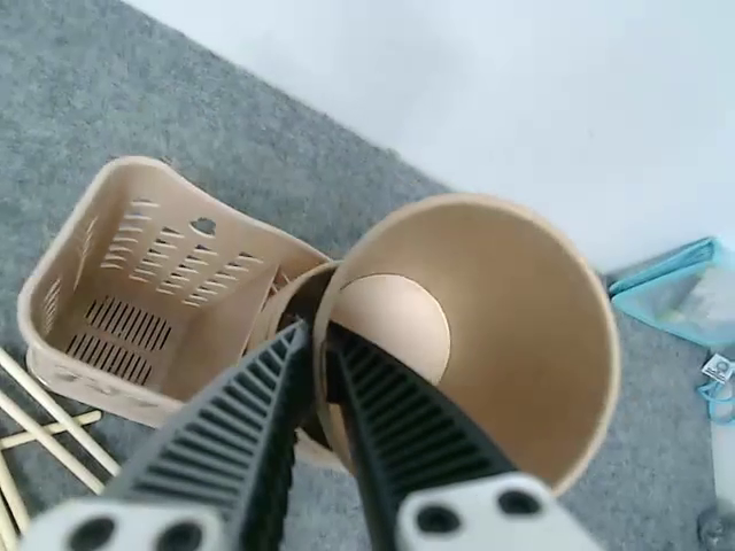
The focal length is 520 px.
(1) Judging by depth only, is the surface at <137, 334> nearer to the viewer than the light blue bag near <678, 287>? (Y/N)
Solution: Y
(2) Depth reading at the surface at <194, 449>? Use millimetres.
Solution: 90mm from the camera.
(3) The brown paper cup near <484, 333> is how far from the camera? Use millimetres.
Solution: Maybe 196mm.
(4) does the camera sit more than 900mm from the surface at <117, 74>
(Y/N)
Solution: N
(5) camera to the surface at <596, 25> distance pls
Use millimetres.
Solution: 374mm.
